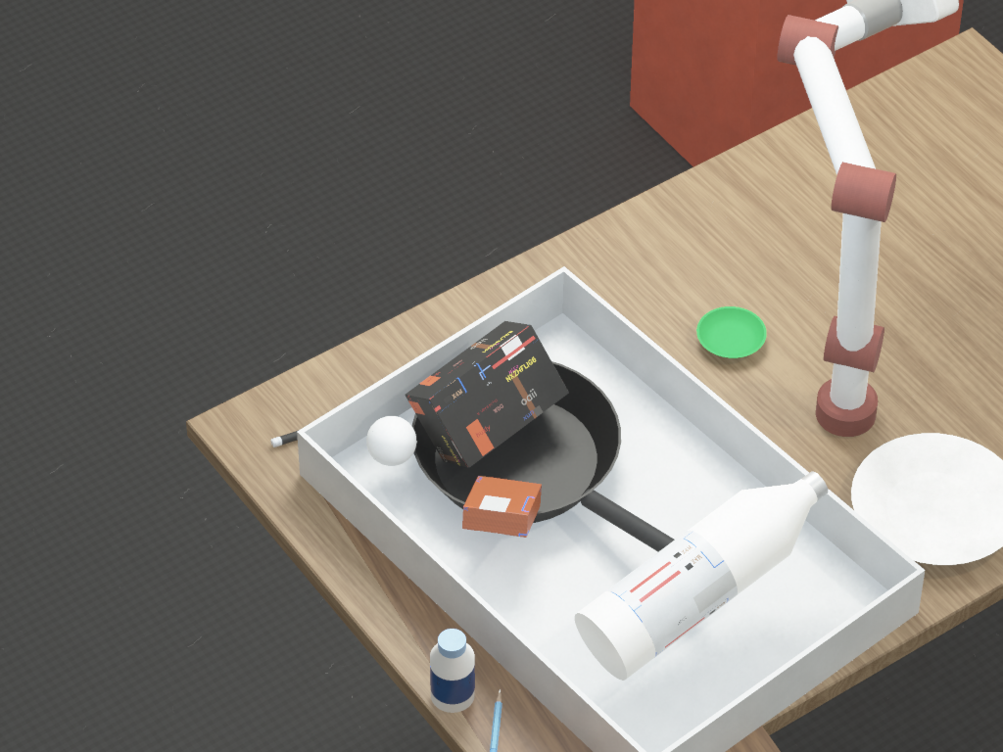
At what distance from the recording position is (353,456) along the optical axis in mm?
3961

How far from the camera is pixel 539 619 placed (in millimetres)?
3804

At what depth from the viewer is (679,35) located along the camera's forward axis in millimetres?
5033

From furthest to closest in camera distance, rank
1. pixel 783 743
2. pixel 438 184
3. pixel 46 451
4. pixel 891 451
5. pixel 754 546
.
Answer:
pixel 438 184 → pixel 46 451 → pixel 783 743 → pixel 891 451 → pixel 754 546

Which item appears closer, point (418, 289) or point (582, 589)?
point (582, 589)

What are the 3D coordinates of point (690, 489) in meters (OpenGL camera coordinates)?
(0.215, -0.129, -3.930)

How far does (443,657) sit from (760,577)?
35.7 cm

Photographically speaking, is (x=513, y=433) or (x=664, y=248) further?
(x=664, y=248)

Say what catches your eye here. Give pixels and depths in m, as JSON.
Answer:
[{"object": "bottle", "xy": [695, 575], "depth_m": 3.672}]

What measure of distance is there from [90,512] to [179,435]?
181mm

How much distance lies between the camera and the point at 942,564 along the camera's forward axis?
150.86 inches

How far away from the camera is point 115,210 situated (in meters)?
5.116

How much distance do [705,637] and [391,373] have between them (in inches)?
19.05

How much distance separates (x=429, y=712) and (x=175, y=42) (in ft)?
6.247

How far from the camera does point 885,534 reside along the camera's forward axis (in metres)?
3.875

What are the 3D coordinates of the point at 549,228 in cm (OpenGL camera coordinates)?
(7.2, 21.8, -509.3)

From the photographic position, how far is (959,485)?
3.935m

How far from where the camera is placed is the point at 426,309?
4120 mm
